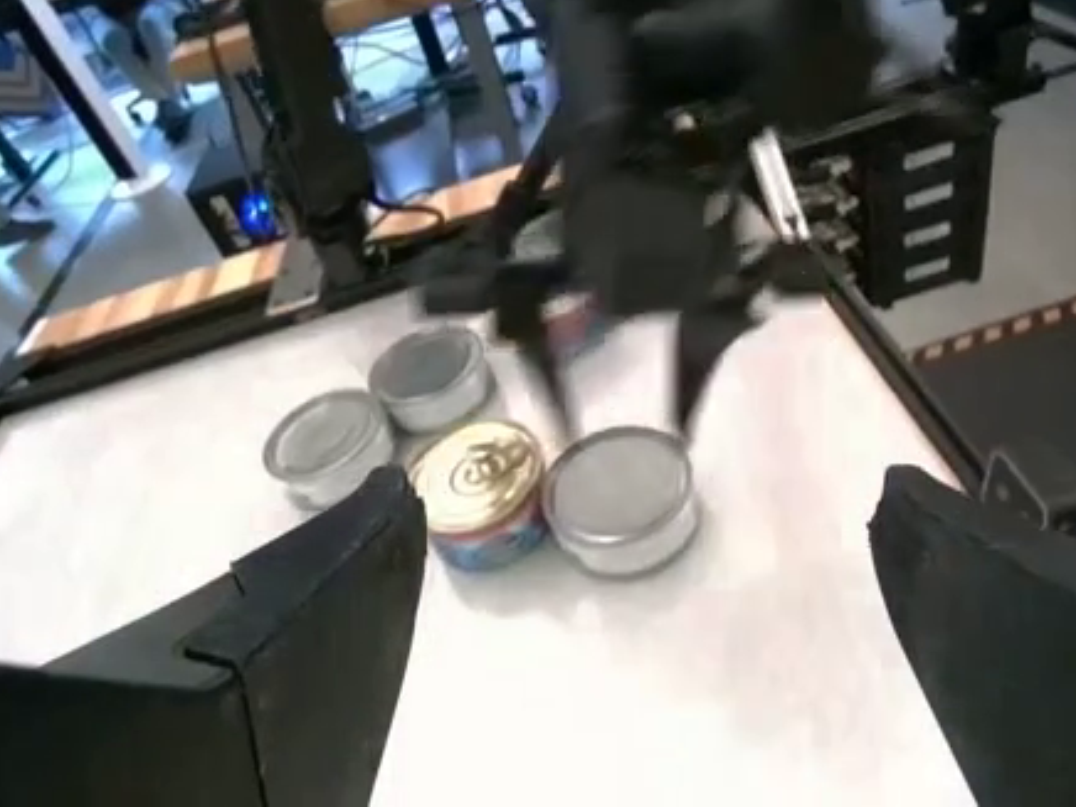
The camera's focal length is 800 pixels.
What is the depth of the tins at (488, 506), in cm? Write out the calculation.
Actual size: about 9.0 cm
Endpoints: (463, 424), (507, 563)
Apparent size = sqrt((507 - 463)^2 + (563 - 424)^2) = 146 px
Depth = focal length * actual size / apparent size = 800 * 9.0 / 146 = 49.3 cm
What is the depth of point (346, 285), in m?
0.731
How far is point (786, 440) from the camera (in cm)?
48.7
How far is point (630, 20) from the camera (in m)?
0.289
